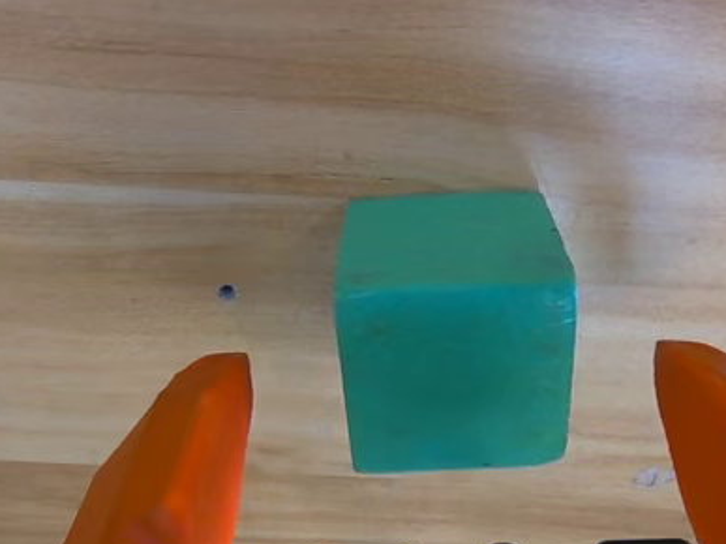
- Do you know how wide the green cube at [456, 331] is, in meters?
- Roughly 0.040 m
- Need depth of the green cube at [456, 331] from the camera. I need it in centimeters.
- Roughly 12.3 cm
